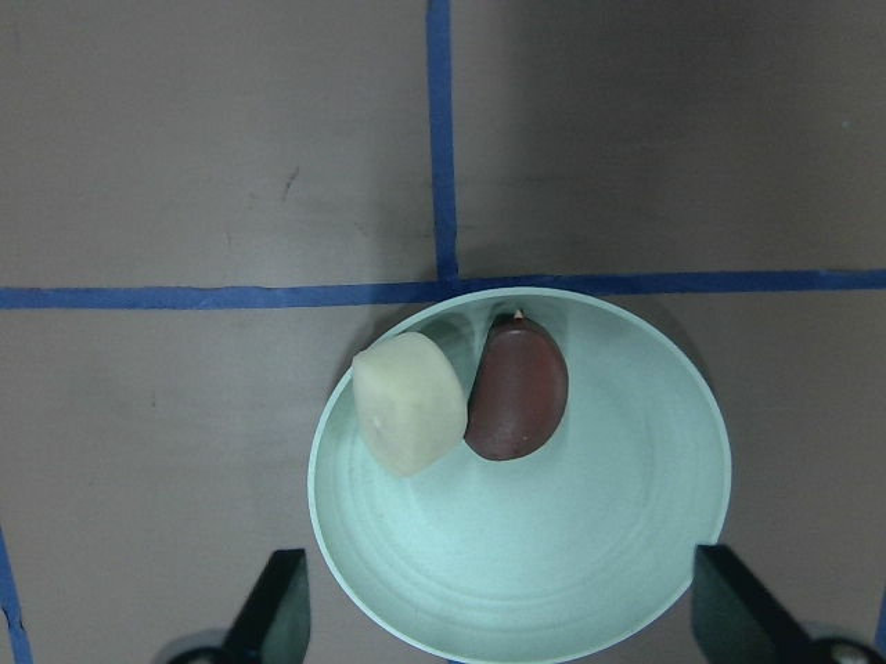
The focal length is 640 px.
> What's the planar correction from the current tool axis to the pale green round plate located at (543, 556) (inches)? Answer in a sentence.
To center the pale green round plate located at (543, 556) on the tool axis, the gripper moves 1.5 in to the right and 3.2 in down.
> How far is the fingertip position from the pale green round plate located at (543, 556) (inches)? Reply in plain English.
Around 7.6 in to the pale green round plate located at (543, 556).
